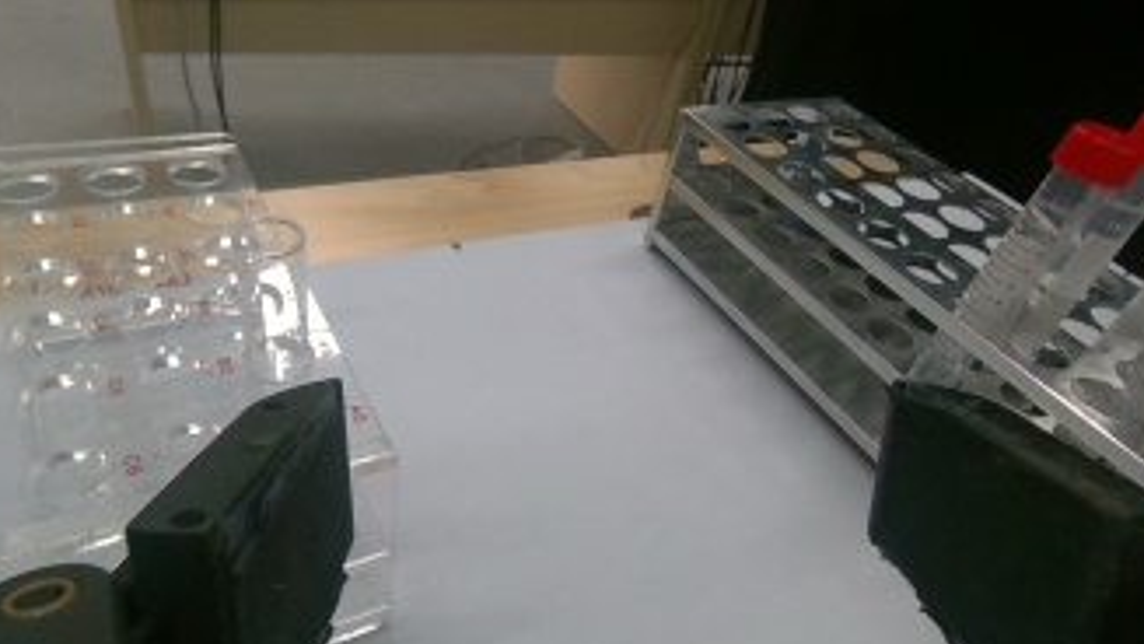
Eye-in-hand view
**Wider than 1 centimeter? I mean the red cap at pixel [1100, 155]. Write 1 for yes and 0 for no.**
1

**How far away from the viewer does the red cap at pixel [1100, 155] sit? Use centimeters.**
21.2 centimeters.

